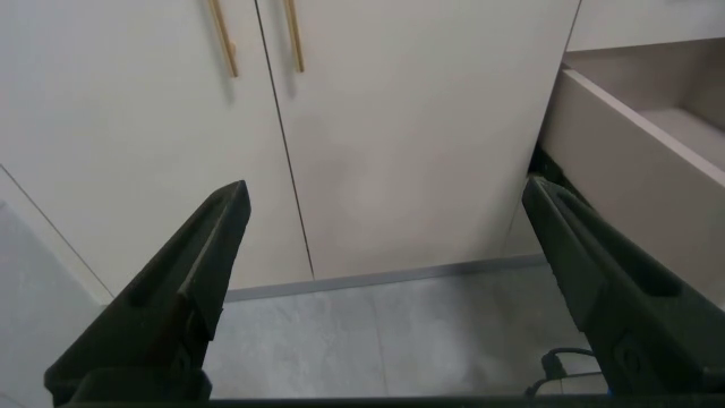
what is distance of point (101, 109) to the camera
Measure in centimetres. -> I'd estimate 47.6 cm.
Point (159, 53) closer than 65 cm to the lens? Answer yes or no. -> yes
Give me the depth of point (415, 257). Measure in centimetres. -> 78.6 cm or so.
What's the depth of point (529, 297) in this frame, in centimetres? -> Depth: 87.1 cm.
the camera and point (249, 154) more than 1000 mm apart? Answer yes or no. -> no
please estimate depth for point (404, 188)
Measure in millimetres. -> Approximately 650 mm.
